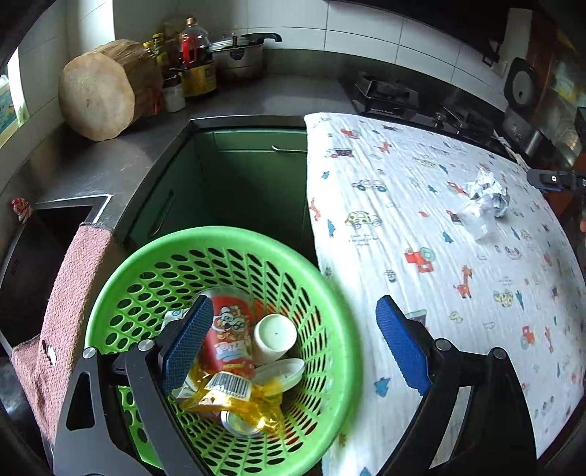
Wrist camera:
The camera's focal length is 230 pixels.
Guess how far the spot at pixel (387, 328) is from the lens. Reply in plain English.
=> The depth is 9.9 cm.
Depth check: which is nearer the camera, the spot at pixel (361, 299) or the spot at pixel (156, 384)? Reply in plain English.
=> The spot at pixel (156, 384) sits closer.
what depth is the spot at pixel (105, 207) at
Reply in plain English.
=> 28.7 cm or so.
How far away does the spot at pixel (345, 300) sit from the point where this was shot? Reply in plain English.
=> It's 21.2 cm away.
Give me the depth of the spot at pixel (239, 48). Reply in plain English.
=> Roughly 54.8 cm from the viewpoint.
Does the spot at pixel (251, 283) lie beyond 60 cm of the camera? Reply YES or NO.
=> NO
